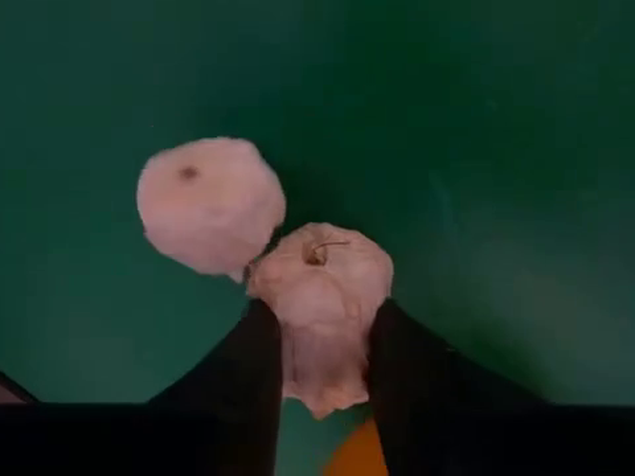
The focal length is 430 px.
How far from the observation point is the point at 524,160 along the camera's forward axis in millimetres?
107

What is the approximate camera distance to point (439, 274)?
0.410 feet

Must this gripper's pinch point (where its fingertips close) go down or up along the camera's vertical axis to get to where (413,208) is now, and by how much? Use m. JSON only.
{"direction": "up", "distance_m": 0.027}

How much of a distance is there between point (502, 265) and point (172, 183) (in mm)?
89

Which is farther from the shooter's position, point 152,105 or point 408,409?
point 152,105

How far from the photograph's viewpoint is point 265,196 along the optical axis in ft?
0.317

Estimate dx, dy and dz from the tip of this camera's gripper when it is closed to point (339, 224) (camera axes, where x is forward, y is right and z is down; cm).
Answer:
(1.1, 0.4, -2.3)

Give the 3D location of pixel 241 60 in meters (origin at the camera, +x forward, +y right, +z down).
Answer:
(0.103, -0.019, -0.043)

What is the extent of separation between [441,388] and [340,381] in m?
0.037

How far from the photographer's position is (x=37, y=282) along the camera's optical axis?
0.475 ft

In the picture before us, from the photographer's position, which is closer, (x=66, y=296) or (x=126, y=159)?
(x=126, y=159)

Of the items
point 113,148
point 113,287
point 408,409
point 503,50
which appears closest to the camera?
point 408,409

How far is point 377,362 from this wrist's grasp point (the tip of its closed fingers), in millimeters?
24

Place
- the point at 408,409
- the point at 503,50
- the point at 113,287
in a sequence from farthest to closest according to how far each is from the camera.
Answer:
1. the point at 113,287
2. the point at 503,50
3. the point at 408,409

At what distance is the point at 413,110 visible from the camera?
0.104 meters

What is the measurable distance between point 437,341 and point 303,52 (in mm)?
70

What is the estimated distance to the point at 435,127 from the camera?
0.106m

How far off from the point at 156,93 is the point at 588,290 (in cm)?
12.7

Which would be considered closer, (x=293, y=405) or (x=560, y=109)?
(x=560, y=109)

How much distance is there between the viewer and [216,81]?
106mm

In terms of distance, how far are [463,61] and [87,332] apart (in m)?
0.150

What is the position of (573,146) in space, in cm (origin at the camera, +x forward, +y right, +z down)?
(10.5, 5.9, -2.1)

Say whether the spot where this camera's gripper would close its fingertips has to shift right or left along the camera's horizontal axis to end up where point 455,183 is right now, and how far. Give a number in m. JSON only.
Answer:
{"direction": "right", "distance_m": 0.033}

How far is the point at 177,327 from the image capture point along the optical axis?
14.7cm

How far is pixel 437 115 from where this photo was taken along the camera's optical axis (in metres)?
0.104

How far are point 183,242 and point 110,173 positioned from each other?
46 millimetres

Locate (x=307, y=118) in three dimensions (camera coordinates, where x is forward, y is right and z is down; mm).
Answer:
(108, -3, -30)
